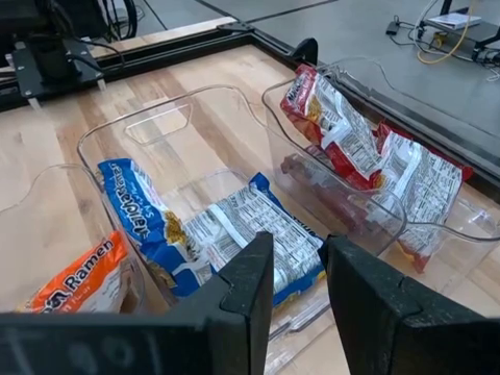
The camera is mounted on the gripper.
how far ahead of the gripper tips is the packet near (88, 290) along its axis
10.3 cm
vertical distance from gripper axis to the packet near (88, 290) (tool frame)?
9.6 cm down
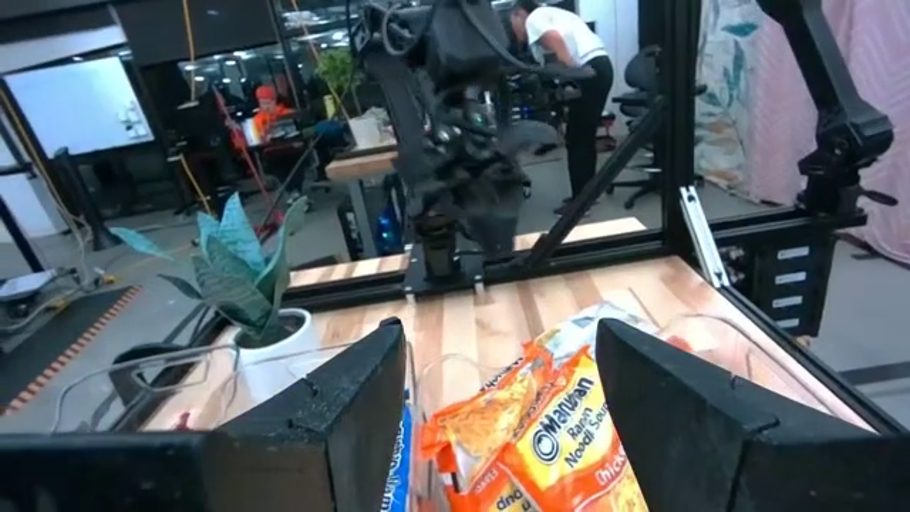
how far ahead of the gripper tips is the packet near (563, 461) along its axis
15.5 cm
vertical distance from gripper axis to the packet near (563, 461) (tool frame)?
18.4 cm down
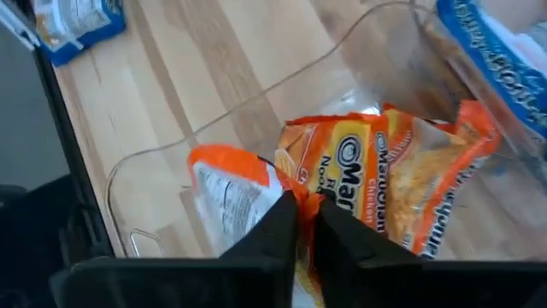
how far ahead of the gripper tips is the blue packet near (77, 22) along its axis
26.9 cm
vertical distance from gripper axis to the blue packet near (77, 22) (tool frame)?
9.1 cm up
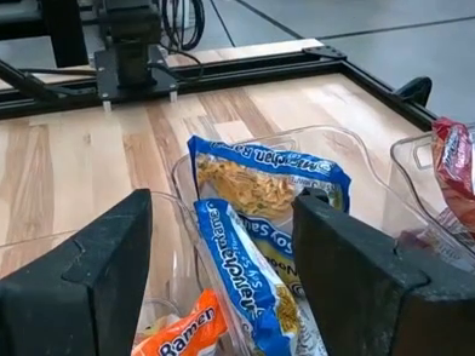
how far ahead of the gripper tips is the orange packet along its axis
5.4 cm
vertical distance from gripper axis to the orange packet (tool frame)?
10.7 cm down
